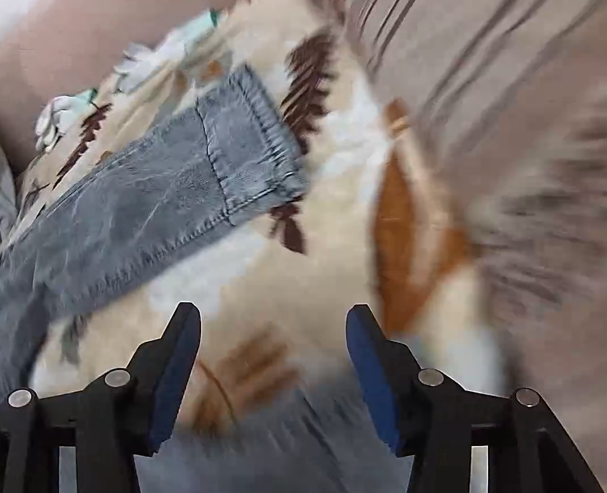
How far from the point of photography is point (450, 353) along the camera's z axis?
161mm

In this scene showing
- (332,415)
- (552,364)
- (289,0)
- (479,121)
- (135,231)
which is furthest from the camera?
(289,0)

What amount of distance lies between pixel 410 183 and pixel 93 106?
1.595ft

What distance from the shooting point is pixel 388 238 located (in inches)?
8.08

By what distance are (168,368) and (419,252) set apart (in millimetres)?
148

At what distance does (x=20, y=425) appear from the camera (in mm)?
50

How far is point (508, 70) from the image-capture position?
0.415 feet

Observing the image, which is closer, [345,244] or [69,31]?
[345,244]

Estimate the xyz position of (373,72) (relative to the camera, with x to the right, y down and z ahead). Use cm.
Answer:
(5.6, -13.0, 23.8)

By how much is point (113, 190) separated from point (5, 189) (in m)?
0.29

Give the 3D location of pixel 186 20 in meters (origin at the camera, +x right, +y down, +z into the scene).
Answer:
(-0.169, -0.338, 0.422)

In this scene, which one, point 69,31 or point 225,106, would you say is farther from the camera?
point 69,31

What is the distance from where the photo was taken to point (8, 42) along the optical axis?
0.37 metres

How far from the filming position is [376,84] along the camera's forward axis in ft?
0.80

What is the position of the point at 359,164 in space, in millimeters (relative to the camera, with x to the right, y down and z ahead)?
(39, -56, 233)

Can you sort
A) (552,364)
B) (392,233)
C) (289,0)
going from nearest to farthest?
(552,364), (392,233), (289,0)

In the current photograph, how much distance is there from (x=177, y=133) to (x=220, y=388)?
0.25 meters

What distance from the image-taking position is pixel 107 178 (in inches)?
12.86

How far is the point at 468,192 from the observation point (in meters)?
0.16

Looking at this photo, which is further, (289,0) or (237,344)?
(289,0)

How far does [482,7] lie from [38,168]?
0.60 metres

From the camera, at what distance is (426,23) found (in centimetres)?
16.7

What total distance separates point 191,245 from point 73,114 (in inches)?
15.66
